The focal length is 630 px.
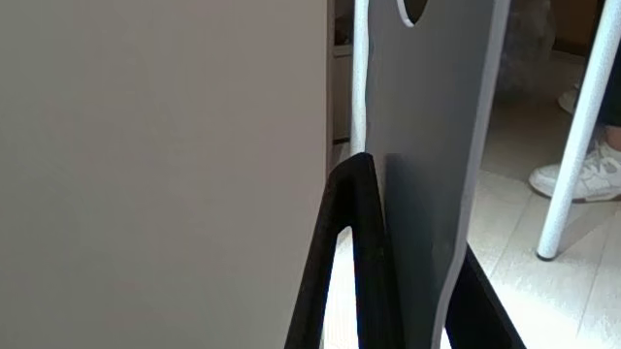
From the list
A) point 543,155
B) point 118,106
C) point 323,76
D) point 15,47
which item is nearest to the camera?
point 15,47

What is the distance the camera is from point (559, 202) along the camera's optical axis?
1.30m

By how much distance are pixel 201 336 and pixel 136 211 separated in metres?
0.15

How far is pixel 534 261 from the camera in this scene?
4.562 feet

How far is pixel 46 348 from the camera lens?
403 millimetres

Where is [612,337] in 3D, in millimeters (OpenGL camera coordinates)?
(596, -323, -1215)

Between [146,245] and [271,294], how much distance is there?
0.542 ft

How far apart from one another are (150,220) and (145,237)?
1.3cm

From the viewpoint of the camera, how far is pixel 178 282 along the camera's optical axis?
46.9cm

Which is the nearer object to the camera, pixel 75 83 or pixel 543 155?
pixel 75 83

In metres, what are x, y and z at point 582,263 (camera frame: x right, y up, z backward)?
(0.607, -0.199, -1.384)

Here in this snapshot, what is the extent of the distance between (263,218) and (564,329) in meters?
0.94

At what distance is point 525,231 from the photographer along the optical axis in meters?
1.47

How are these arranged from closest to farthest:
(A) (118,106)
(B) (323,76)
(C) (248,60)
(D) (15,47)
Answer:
(D) (15,47) < (A) (118,106) < (C) (248,60) < (B) (323,76)

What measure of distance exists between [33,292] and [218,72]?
0.586 ft

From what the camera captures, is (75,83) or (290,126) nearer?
(75,83)

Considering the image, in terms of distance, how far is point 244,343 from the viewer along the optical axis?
1.851 ft

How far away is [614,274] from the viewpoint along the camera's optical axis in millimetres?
1357

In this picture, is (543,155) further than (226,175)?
Yes

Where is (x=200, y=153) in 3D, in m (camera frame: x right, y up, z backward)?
(-0.075, 0.013, -0.435)

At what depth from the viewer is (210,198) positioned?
1.509 ft

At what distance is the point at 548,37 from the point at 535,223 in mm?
668

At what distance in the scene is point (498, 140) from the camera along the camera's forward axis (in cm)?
178.0
